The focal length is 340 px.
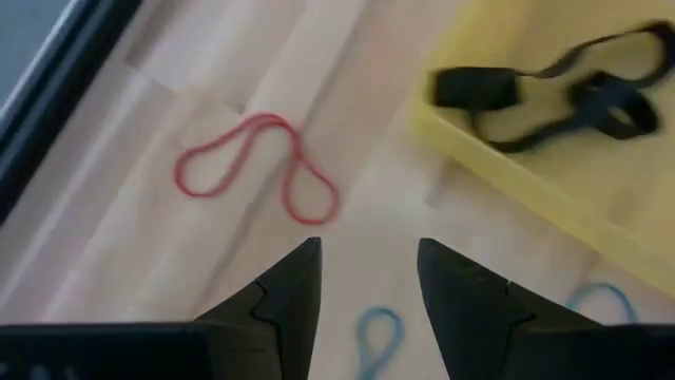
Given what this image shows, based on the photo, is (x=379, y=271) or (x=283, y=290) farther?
(x=379, y=271)

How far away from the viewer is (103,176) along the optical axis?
22.2cm

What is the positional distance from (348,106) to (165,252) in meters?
0.15

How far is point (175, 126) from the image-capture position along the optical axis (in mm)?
224

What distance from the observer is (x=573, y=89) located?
0.730ft

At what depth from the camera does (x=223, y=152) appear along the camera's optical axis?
0.22 meters

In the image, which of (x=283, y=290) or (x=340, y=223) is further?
(x=340, y=223)

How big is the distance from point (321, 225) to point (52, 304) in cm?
18.3

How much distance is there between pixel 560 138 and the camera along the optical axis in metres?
0.22

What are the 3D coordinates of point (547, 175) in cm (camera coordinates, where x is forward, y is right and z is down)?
(22.4, 13.7, -1.2)

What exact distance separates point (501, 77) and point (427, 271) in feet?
0.54

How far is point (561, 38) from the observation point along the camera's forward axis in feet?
0.74

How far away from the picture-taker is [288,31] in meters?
0.23

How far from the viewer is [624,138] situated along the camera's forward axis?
0.22 m

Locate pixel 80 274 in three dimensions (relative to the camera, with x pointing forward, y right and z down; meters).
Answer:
(0.220, -0.169, 0.053)

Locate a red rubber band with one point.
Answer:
[270,118]
